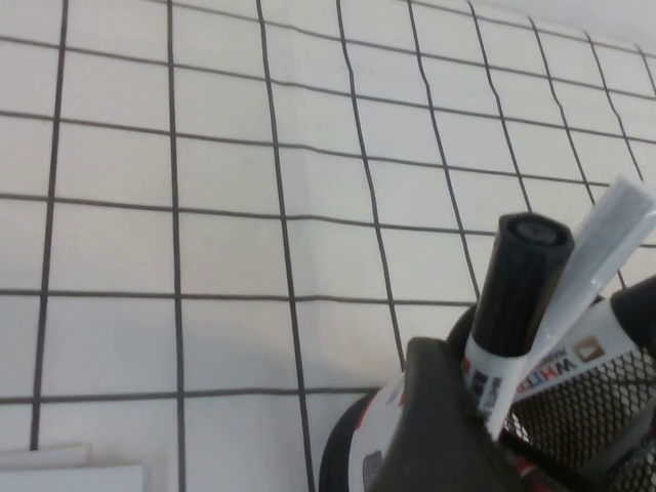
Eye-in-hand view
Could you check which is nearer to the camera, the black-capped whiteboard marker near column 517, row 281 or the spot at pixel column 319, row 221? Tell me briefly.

The nearer one is the black-capped whiteboard marker near column 517, row 281.

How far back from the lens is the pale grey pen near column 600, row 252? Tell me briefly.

Estimated at 5.9 inches.

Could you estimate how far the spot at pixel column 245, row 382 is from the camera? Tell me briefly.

It's about 9.4 inches away.

